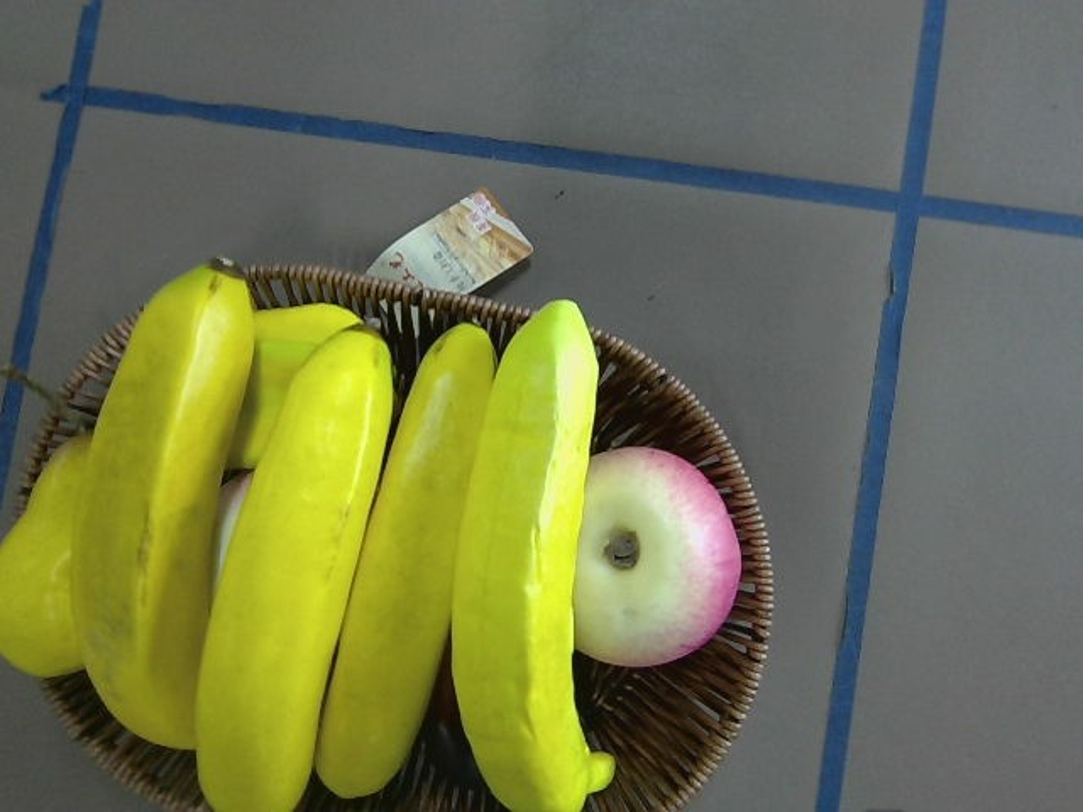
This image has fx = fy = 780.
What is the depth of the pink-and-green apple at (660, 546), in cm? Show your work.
Physical size ≈ 7.7 cm
Endpoints: (649, 666), (670, 452)
Size in the image = sqrt((670 - 649)^2 + (666 - 452)^2) = 215 px
Depth = focal length * physical size / size in the image = 780 * 7.7 / 215 = 27.9 cm
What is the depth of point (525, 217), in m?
0.365
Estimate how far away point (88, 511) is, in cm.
25.7
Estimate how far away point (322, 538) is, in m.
0.248
